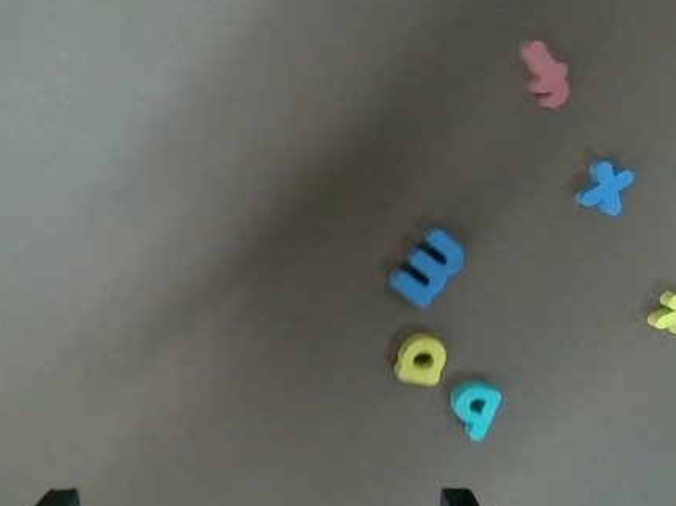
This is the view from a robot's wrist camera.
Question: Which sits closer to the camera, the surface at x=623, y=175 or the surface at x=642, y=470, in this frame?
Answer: surface at x=623, y=175

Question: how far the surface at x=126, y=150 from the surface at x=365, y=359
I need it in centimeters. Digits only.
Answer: 15.9

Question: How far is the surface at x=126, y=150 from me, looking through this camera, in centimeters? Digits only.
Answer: 26.9

